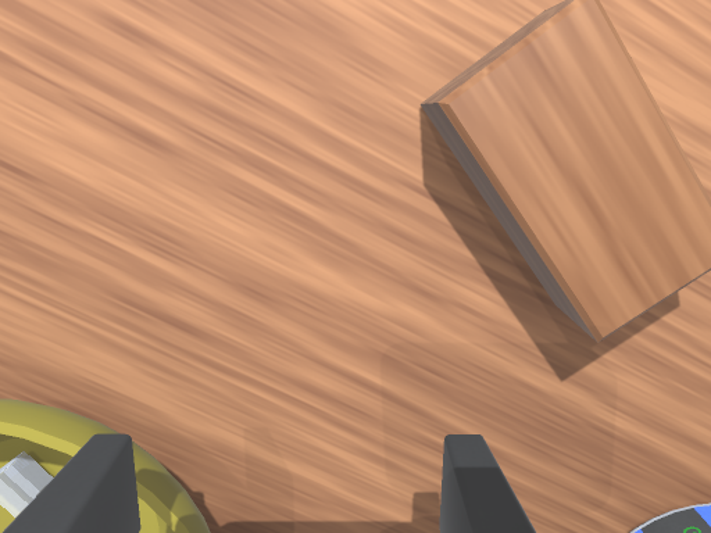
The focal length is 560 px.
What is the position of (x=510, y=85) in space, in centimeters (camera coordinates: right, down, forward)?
(3.1, -3.7, 11.4)

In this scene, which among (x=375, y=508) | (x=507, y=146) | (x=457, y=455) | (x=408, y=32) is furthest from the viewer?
(x=375, y=508)

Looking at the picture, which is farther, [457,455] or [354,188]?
[354,188]

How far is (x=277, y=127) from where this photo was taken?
143 millimetres

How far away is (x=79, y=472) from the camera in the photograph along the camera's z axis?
8.7 centimetres

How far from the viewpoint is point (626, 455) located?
172mm

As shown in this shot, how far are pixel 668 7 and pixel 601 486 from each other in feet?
0.453

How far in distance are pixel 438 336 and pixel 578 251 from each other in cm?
5.0

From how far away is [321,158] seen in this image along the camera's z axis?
145 millimetres

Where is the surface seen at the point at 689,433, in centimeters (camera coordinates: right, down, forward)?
(10.2, 5.1, 17.1)

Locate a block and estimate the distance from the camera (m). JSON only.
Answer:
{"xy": [579, 167], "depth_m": 0.118}

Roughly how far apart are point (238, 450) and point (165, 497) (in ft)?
0.130

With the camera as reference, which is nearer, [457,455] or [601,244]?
[457,455]

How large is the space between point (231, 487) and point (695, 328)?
0.477 ft

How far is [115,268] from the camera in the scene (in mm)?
152

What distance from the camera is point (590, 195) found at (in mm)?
120

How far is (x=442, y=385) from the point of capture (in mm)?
164

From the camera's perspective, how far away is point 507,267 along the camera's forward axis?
155mm
